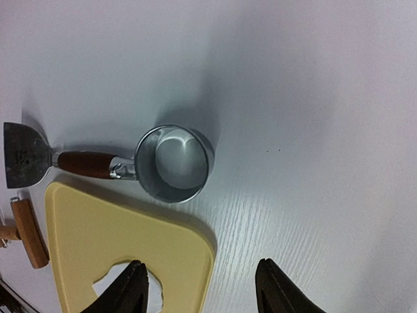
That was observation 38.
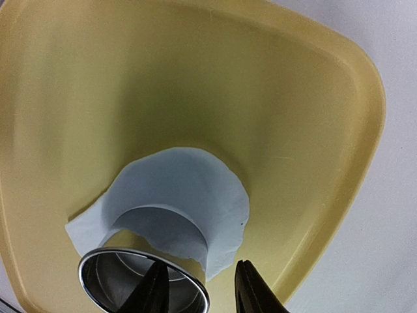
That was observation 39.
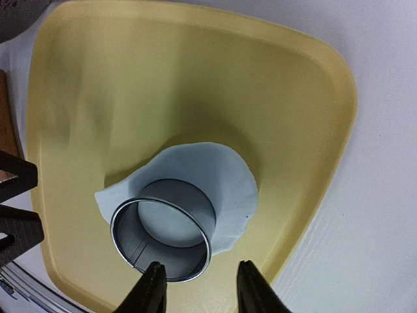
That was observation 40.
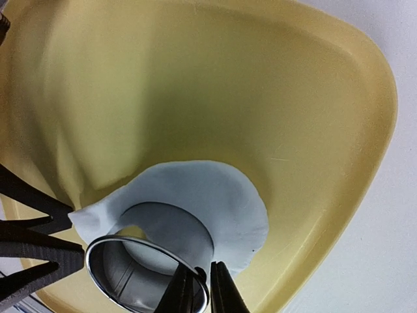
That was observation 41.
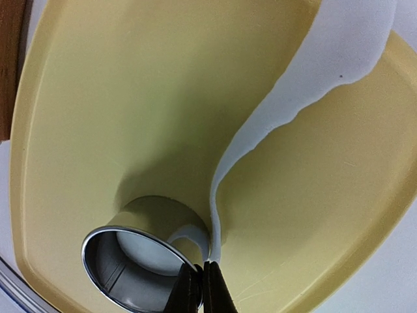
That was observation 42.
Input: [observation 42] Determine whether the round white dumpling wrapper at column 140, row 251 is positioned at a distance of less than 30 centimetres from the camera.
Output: yes
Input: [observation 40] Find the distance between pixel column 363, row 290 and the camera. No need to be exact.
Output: The scene depth at pixel column 363, row 290 is 15 centimetres.
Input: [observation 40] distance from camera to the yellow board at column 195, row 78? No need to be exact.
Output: The depth of the yellow board at column 195, row 78 is 12 centimetres.
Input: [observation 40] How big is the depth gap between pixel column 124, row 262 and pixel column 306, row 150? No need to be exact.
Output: The depth gap between pixel column 306, row 150 and the farther pixel column 124, row 262 is 6 centimetres.
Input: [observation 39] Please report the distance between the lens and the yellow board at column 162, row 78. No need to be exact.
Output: In camera coordinates, the yellow board at column 162, row 78 has a depth of 10 centimetres.
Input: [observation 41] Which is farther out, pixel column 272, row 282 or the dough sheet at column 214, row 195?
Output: From the camera's viewpoint, the farther of pixel column 272, row 282 and the dough sheet at column 214, row 195 is pixel column 272, row 282.
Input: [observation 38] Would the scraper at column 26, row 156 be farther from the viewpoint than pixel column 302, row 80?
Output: yes
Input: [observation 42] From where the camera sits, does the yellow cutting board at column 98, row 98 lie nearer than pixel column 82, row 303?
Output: yes
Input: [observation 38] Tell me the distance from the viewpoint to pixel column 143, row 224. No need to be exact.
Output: Seen from the camera, pixel column 143, row 224 lies at a depth of 22 centimetres.
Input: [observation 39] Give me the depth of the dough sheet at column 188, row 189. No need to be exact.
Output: From where the picture was taken, the dough sheet at column 188, row 189 is about 11 centimetres away.
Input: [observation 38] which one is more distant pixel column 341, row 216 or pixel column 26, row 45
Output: From the camera's viewpoint, the farther of pixel column 341, row 216 and pixel column 26, row 45 is pixel column 26, row 45.
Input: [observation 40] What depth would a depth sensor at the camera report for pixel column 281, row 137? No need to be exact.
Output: Pixel column 281, row 137 has a depth from the camera of 12 centimetres.
